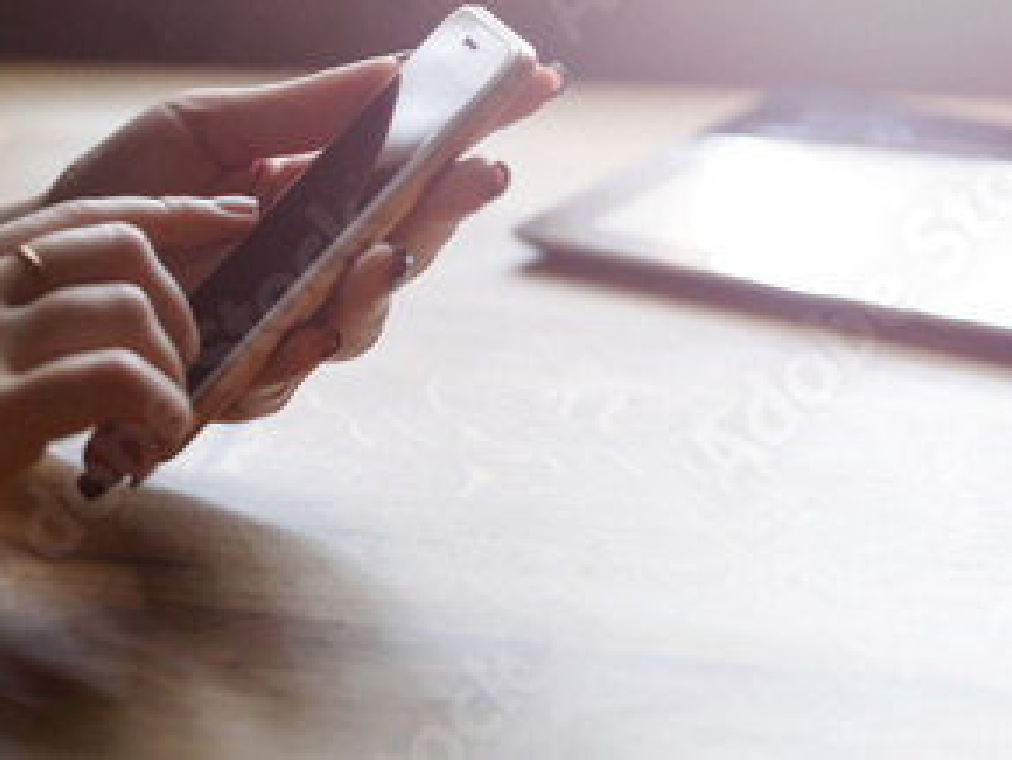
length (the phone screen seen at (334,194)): 10.8 cm
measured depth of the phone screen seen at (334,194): 65.7 cm
